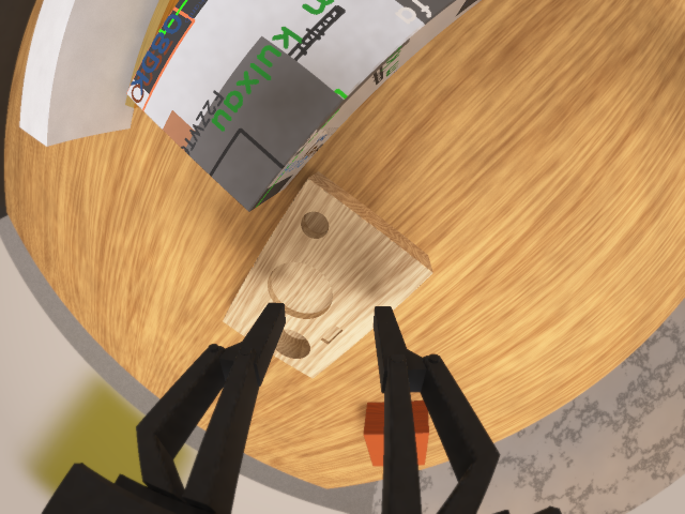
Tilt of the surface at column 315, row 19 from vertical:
90 degrees
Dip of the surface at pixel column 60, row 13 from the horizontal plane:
0 degrees
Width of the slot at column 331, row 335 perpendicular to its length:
0.3 inches
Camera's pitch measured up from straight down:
28 degrees
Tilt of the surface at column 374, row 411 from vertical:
0 degrees
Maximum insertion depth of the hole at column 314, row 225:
0.4 inches
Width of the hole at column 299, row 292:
1.8 inches
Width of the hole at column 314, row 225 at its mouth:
0.7 inches
